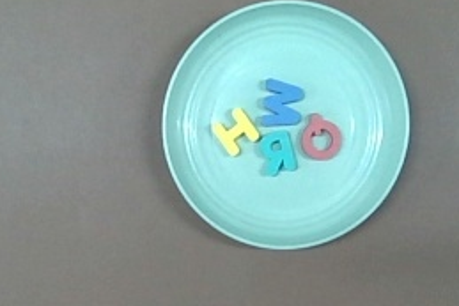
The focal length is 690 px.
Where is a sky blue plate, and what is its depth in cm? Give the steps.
Location: (307, 45)
Opposite edges: (286, 0), (286, 248)
Apparent size = 248 − 0 = 248 px
Physical size ≈ 19.9 cm
Distance from the camera = focal length × physical size ÷ apparent size = 690 × 19.9 ÷ 248 = 55.4 cm
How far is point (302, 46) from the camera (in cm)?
56.5
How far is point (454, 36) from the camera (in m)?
0.57
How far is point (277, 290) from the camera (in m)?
0.60
